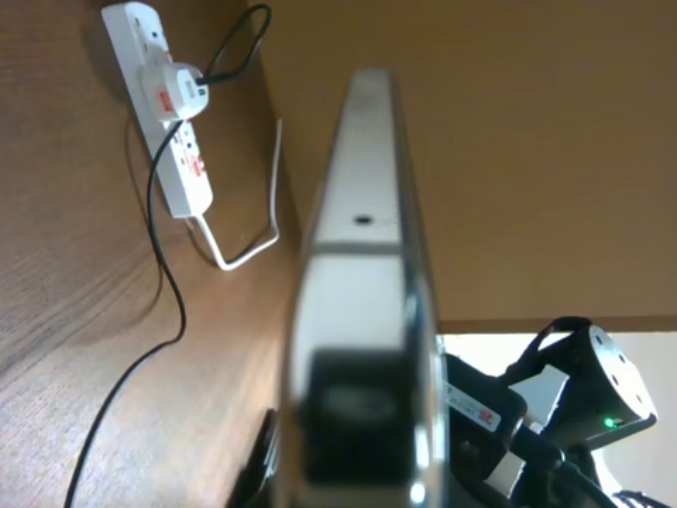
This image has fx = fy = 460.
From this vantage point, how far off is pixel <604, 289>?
82.8 cm

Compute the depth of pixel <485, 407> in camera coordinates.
17.9 cm

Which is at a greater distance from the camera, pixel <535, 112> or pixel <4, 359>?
pixel <535, 112>

